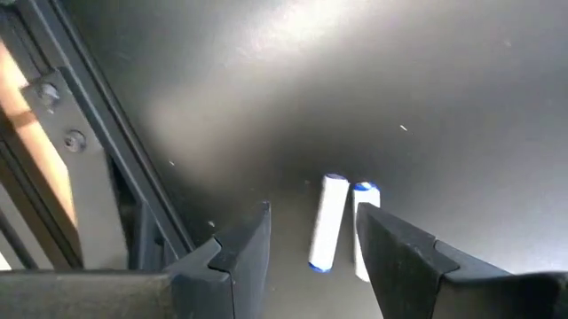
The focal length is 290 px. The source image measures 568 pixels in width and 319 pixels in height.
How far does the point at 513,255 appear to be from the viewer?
0.137m

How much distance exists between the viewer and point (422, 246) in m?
0.067

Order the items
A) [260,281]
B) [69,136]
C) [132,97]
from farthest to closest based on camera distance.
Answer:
[132,97]
[69,136]
[260,281]

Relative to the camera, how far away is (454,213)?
0.445 ft

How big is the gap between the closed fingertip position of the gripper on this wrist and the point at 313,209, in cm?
3.2

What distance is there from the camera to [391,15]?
121 millimetres

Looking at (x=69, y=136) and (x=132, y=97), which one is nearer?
(x=69, y=136)

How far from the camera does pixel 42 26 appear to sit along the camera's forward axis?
0.118 meters

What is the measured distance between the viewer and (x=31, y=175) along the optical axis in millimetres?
142

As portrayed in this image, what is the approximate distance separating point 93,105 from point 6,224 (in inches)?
3.08

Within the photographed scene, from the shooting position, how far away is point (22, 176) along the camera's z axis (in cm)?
14.1

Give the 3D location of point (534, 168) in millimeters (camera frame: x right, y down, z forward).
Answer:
(112, 3, 129)

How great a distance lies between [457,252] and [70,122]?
144 mm

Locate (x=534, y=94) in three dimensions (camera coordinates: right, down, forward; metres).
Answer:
(0.107, -0.029, 0.123)

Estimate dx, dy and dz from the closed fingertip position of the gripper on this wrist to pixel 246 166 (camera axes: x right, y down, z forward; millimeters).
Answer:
(-30, -17, 31)

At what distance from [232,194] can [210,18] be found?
8.3cm

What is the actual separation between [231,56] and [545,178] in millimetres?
153

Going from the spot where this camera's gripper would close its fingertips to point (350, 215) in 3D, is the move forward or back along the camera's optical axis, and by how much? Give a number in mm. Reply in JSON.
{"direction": "forward", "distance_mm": 30}

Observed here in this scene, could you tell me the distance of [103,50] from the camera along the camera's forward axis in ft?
0.443

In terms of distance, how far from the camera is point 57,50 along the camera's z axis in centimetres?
12.0

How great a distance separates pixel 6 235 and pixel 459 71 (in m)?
0.226

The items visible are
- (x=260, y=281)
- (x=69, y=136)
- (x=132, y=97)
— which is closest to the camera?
(x=260, y=281)

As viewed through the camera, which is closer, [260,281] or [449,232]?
[260,281]

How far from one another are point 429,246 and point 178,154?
0.383ft

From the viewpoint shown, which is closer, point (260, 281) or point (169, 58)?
point (260, 281)

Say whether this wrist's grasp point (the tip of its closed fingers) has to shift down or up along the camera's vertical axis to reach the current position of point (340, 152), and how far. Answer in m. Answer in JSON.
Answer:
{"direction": "up", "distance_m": 0.023}

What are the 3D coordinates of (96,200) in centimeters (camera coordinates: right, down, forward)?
(-8.0, 1.6, 11.9)
